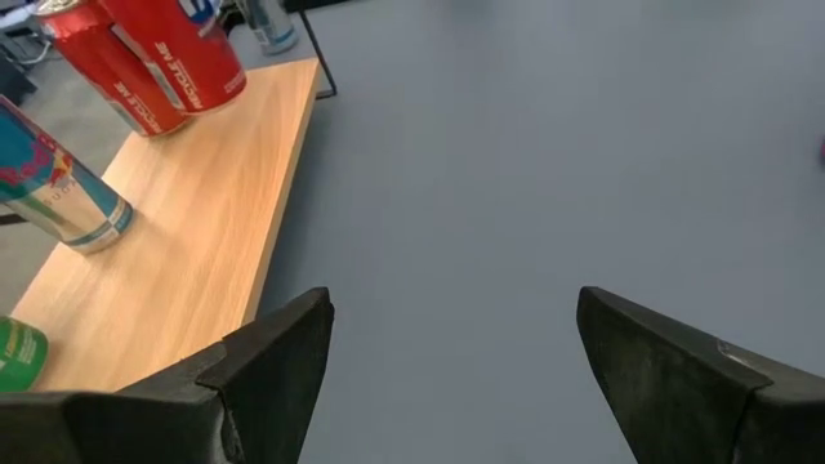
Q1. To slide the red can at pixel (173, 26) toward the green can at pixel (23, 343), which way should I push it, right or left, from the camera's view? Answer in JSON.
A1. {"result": "left"}

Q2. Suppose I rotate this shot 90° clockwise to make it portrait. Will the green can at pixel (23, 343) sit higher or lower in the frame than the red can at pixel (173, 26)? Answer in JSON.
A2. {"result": "higher"}

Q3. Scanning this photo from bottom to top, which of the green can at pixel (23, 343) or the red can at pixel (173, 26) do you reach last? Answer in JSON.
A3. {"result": "the red can"}

